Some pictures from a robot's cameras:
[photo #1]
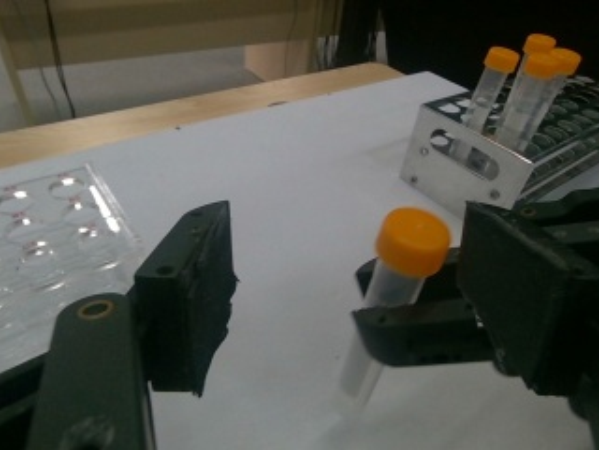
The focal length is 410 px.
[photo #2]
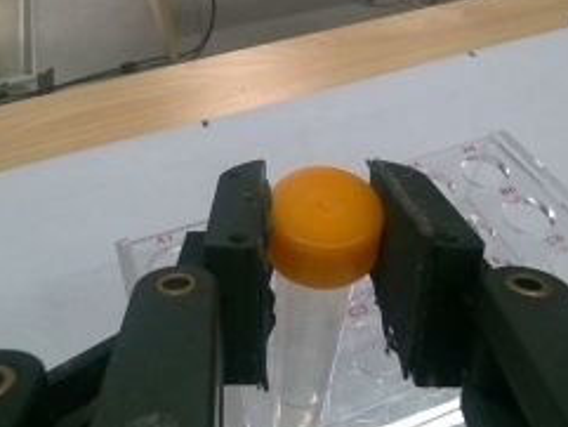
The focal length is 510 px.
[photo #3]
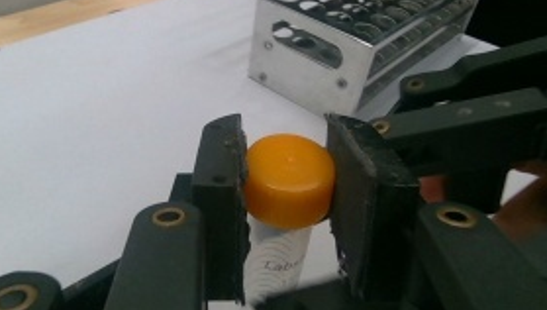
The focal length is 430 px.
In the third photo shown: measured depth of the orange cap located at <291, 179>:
10 centimetres
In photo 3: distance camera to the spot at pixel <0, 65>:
34 centimetres
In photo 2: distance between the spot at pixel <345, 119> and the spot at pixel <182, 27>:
151 centimetres
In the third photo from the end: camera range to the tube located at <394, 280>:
13 centimetres
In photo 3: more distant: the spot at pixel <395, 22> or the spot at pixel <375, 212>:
The spot at pixel <395, 22>
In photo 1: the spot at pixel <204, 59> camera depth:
237 centimetres
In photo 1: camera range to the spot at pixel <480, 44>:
113 centimetres
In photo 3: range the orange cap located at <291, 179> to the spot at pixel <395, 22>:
26 centimetres
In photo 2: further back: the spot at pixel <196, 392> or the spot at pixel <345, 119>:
The spot at pixel <345, 119>
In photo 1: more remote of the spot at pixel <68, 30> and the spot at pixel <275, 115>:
The spot at pixel <68, 30>
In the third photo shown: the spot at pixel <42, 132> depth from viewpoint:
29 centimetres
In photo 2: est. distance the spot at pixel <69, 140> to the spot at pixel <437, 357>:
32 centimetres
